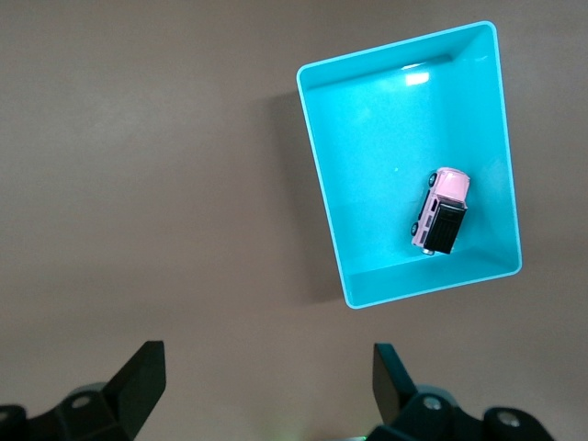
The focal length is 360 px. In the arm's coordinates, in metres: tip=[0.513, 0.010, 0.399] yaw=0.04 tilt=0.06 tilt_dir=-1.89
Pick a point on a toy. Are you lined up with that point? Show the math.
Toy: pixel (435, 229)
Spot straight below the gripper: (292, 215)
Gap right in the image ≈ 0.210 m
Gap up in the image ≈ -0.015 m
Image right, in the arm's axes = (cos(yaw), sin(yaw)) = (cos(0.04), sin(0.04)) = (0.999, 0.040)
Image up, in the arm's axes = (-sin(yaw), cos(yaw)) = (-0.040, 0.999)
Move = gap right × image right + gap up × image up = 0.210 × (0.999, 0.040) + (-0.015) × (-0.040, 0.999) = (0.210, -0.007) m
New position = tip + move = (0.513, 0.010) + (0.210, -0.007) = (0.723, 0.003) m
Distance to move = √(0.210² + (-0.007)²) = 0.210 m
Lined up (within 0.02 m)? 0.210 ≥ 0.02, so no
